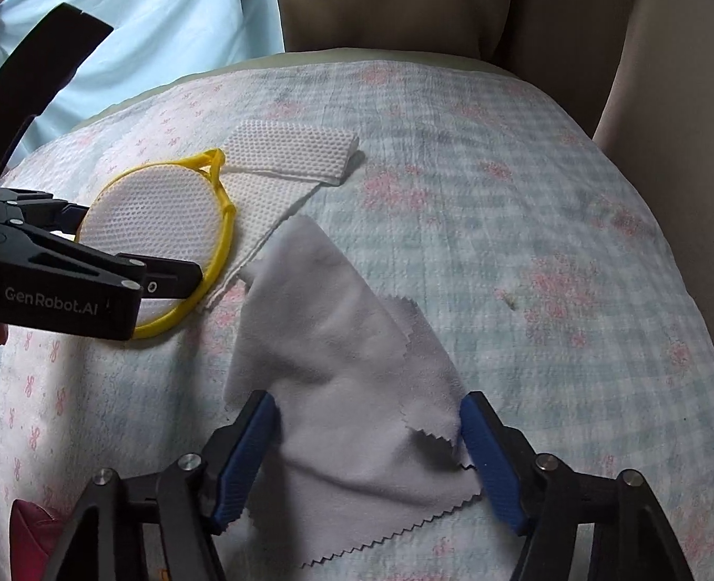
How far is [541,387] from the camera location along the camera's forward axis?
115 mm

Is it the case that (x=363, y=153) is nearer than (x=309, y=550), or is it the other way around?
(x=309, y=550)

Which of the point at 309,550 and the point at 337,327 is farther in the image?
the point at 337,327

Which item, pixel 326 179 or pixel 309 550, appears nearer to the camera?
pixel 309 550

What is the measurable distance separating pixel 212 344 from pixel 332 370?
6.0 cm

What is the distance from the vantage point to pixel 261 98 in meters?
0.29

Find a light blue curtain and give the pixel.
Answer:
(154, 23)

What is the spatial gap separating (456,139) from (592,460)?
226mm

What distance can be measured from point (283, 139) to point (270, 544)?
0.23 m

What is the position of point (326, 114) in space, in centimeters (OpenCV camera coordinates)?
(-2.7, -15.2, 24.9)

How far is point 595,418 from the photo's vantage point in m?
0.10

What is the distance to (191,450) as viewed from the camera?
11.0cm

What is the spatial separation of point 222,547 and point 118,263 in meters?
0.11

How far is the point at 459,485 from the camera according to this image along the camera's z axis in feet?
0.32

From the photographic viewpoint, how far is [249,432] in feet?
0.28

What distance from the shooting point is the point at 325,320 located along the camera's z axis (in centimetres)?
13.0

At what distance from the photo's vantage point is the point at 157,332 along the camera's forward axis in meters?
0.14

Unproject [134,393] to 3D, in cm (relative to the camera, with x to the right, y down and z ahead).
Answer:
(-11.0, 4.8, 12.5)
